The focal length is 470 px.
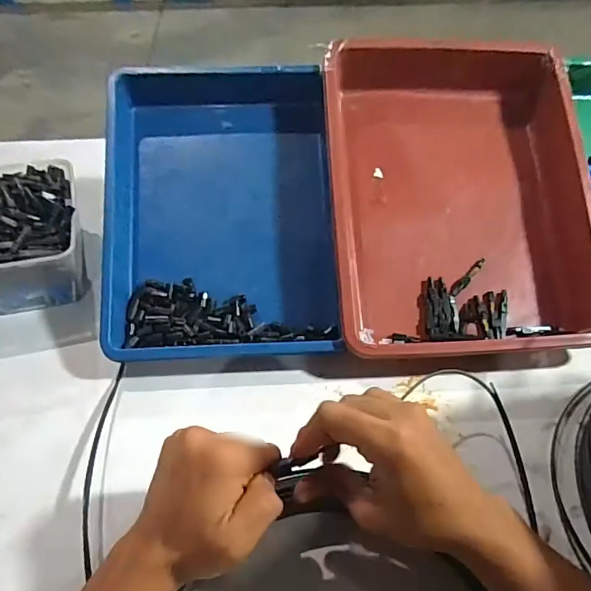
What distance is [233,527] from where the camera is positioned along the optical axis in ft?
0.82

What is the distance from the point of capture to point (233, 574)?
31.7cm

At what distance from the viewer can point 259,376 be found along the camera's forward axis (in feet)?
1.50

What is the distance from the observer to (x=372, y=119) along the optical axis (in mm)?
575

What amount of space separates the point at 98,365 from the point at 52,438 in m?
0.09

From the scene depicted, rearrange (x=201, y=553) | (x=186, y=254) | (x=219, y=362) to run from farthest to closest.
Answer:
(x=186, y=254), (x=219, y=362), (x=201, y=553)

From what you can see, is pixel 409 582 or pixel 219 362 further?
pixel 219 362

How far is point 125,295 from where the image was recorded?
48.4 centimetres

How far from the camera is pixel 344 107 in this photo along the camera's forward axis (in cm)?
57.7

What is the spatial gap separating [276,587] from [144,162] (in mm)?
446

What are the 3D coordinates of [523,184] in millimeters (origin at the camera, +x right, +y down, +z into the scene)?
(269, -123, 580)

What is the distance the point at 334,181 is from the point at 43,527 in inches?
15.87

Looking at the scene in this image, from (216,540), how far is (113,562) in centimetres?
7.5

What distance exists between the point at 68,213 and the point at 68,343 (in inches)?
5.13

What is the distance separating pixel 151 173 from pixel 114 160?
0.04 meters

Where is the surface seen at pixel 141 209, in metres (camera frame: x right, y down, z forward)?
(-0.161, -0.083, 0.529)

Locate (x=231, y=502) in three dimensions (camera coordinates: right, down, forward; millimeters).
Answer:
(-38, 122, 259)

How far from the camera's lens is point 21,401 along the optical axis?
1.420 feet

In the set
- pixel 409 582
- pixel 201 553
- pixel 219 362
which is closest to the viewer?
pixel 201 553

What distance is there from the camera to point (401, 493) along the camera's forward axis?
0.804 ft

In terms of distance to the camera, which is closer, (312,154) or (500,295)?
(500,295)

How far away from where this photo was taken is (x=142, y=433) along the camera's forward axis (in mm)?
411

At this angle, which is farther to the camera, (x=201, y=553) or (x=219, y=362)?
(x=219, y=362)
